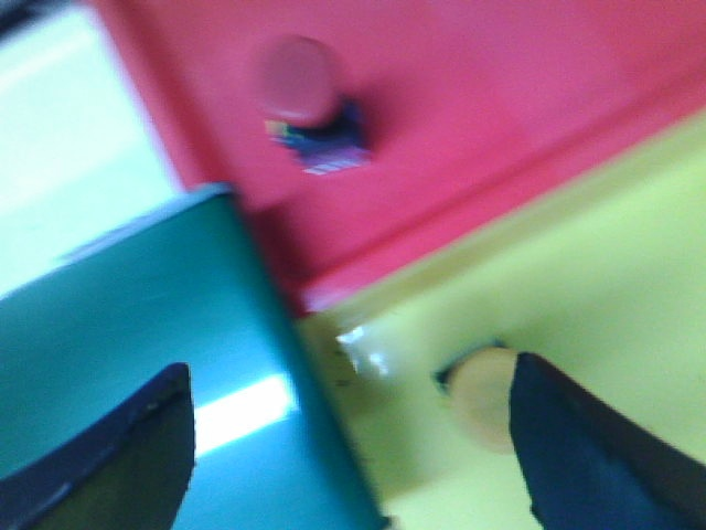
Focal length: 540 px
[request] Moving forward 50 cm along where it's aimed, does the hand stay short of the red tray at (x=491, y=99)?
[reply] no
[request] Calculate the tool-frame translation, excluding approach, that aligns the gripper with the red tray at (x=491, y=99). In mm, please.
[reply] right by 72, up by 45
